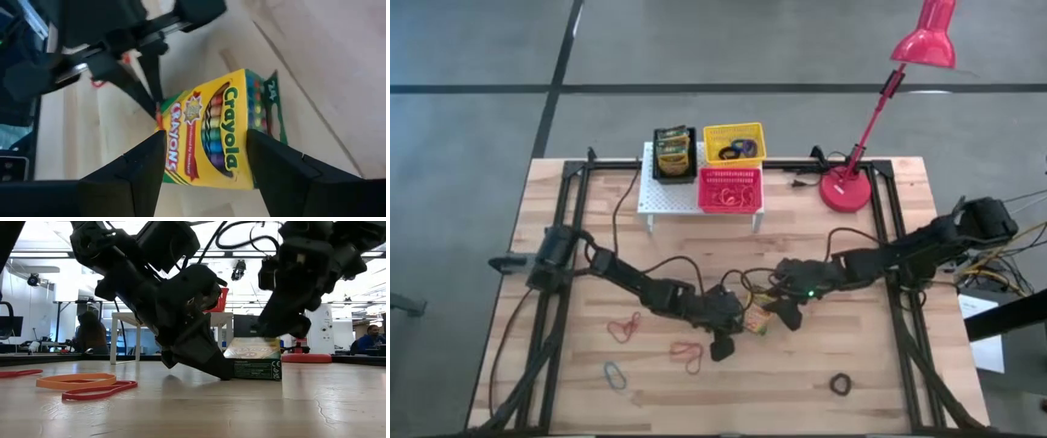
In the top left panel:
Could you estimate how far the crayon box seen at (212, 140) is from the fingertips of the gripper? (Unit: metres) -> 0.01 m
